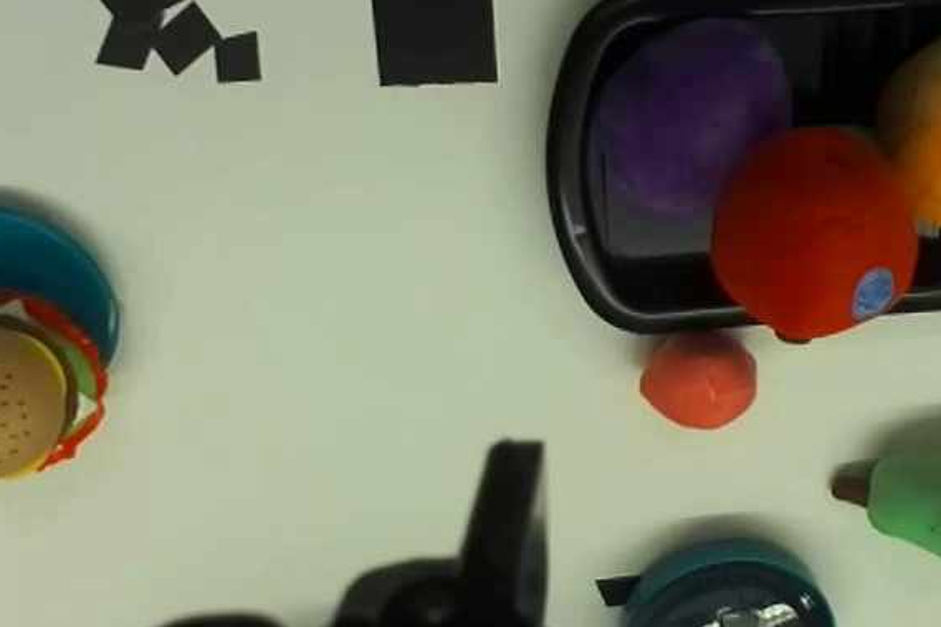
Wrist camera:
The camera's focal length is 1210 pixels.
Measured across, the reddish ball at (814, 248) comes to 7.7 cm.
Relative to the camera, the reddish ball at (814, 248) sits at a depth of 45.1 cm.
